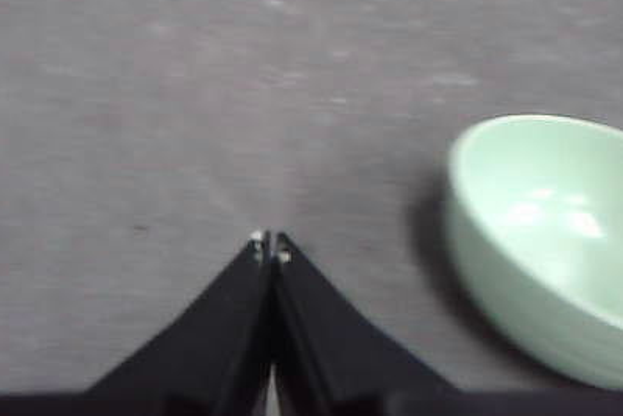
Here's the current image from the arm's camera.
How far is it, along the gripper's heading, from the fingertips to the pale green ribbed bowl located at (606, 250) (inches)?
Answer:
about 7.3 inches
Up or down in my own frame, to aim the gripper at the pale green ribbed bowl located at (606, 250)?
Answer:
down
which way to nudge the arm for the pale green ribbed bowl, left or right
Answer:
right
